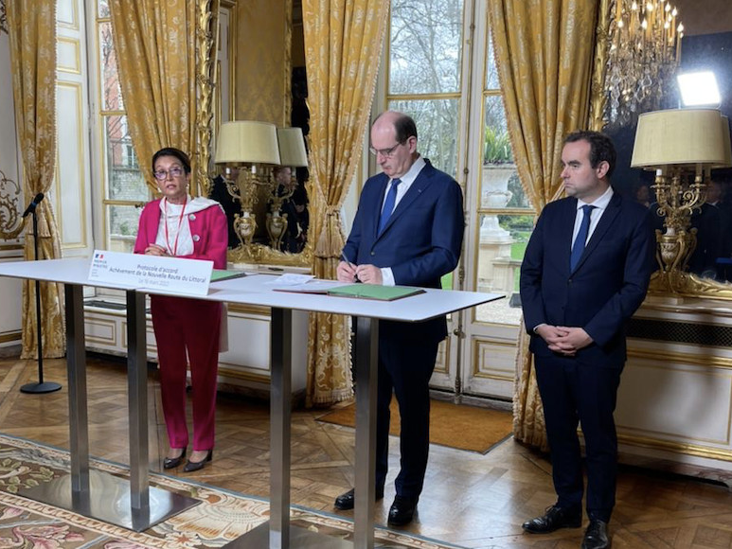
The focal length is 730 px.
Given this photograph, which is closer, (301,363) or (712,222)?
(712,222)

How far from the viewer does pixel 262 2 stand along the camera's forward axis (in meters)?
4.64

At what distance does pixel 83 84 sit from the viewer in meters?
5.63

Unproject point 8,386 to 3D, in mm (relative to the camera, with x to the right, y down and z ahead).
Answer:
(-2327, 729, 4756)

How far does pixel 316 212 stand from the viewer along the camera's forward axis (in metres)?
4.32

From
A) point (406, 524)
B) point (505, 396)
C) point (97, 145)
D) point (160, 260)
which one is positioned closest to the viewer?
point (160, 260)

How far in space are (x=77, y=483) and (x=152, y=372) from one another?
219 cm

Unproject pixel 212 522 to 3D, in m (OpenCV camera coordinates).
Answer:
(-0.59, 0.96, 2.83)

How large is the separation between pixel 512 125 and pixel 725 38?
102 centimetres

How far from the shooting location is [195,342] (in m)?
3.34

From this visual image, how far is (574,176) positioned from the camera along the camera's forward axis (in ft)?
8.52

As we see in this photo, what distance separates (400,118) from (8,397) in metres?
3.27

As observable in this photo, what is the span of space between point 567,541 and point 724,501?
0.91 meters

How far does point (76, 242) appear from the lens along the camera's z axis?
5737 millimetres

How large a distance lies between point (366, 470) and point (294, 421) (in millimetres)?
1954

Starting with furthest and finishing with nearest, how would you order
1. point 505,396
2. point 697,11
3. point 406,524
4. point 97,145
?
point 97,145
point 505,396
point 697,11
point 406,524

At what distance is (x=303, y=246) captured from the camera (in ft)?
15.3

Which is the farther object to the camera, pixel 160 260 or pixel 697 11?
pixel 697 11

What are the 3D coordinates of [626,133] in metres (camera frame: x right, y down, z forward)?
(1.28, -0.69, 3.59)

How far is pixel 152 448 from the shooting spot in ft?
12.0

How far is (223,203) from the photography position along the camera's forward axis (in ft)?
15.8

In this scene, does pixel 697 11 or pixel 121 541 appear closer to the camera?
pixel 121 541

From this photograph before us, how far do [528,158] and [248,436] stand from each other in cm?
204
